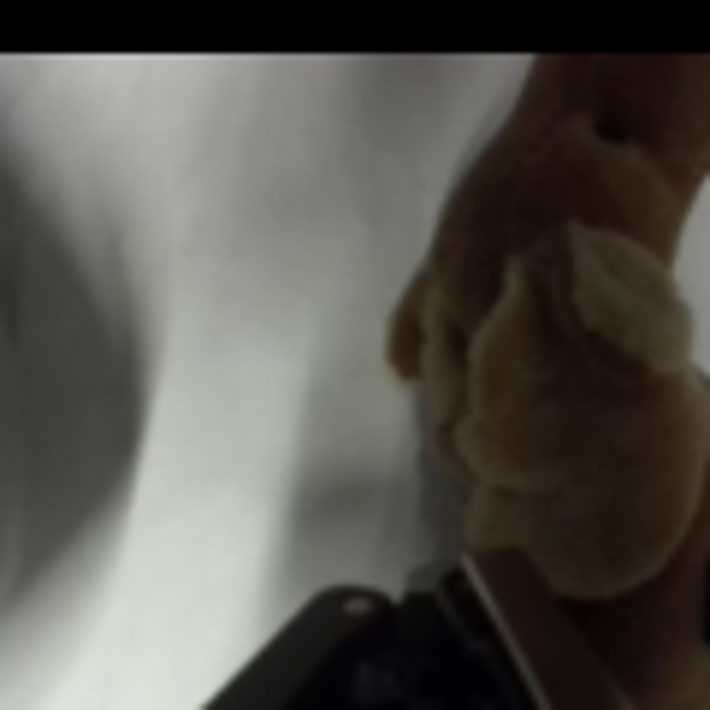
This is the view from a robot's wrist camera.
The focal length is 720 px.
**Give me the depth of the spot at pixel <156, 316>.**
160mm.

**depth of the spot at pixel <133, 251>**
159mm.

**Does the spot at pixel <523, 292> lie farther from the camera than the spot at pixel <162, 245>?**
Nope.

